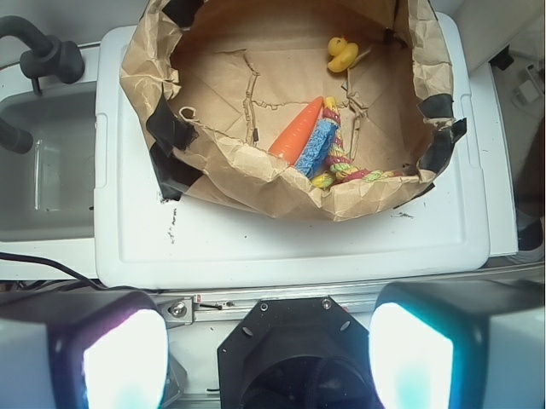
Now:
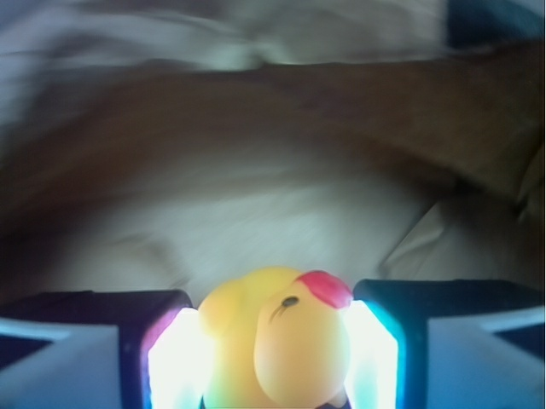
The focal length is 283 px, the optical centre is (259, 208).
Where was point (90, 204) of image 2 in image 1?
[217, 35]
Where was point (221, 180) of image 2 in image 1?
[278, 29]
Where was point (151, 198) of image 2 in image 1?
[245, 36]
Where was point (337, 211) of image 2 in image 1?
[330, 49]
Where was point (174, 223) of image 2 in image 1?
[255, 48]
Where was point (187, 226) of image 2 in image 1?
[261, 50]
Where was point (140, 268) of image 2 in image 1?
[239, 67]
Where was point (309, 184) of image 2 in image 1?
[319, 35]
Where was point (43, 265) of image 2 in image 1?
[192, 63]
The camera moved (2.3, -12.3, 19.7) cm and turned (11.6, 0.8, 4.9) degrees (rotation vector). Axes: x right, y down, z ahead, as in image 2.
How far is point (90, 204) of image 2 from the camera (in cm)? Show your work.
Match in image 1: (217, 35)
Lens distortion: too large to triangulate
Estimated depth ~ 14.5 cm
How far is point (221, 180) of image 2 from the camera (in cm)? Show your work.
Match in image 1: (278, 29)
Lens distortion: too large to triangulate
Estimated depth ~ 14.8 cm
